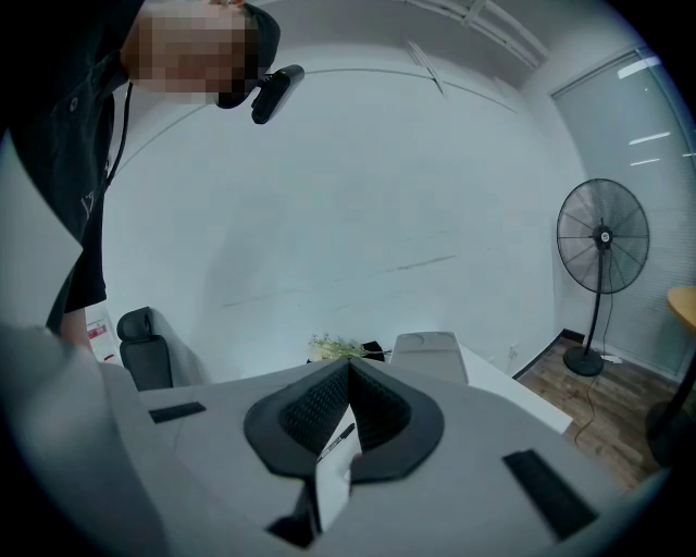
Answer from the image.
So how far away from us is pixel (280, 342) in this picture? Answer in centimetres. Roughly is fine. 62
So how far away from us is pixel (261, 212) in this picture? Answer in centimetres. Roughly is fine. 56
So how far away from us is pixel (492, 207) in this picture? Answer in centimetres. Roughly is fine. 66
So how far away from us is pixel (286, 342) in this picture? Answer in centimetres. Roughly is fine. 62
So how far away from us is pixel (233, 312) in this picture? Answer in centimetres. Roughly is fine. 59
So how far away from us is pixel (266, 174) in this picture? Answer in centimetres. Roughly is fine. 55
